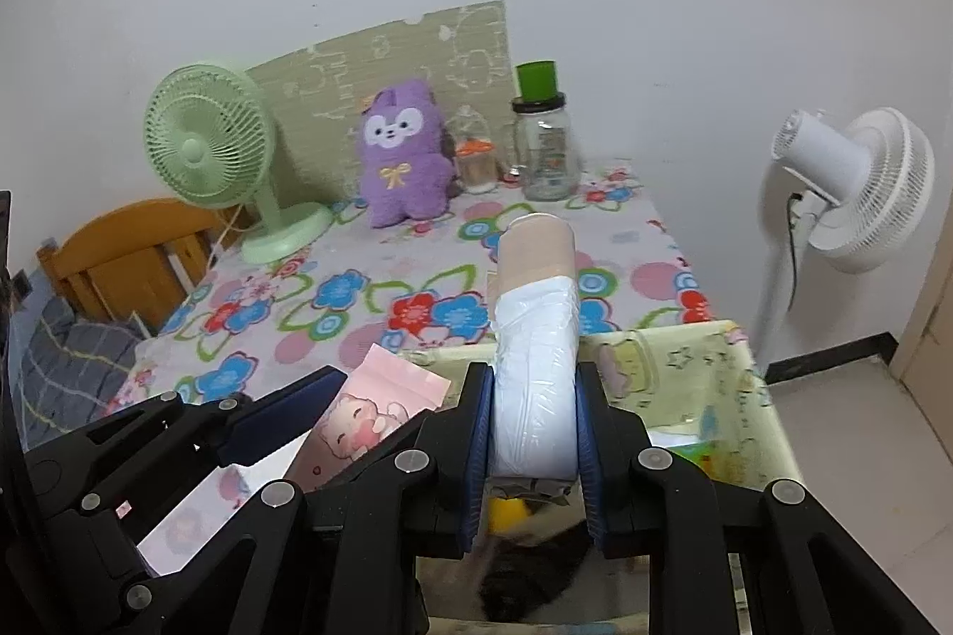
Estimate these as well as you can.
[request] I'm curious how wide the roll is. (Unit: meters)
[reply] 0.023 meters.
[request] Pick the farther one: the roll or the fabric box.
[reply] The fabric box.
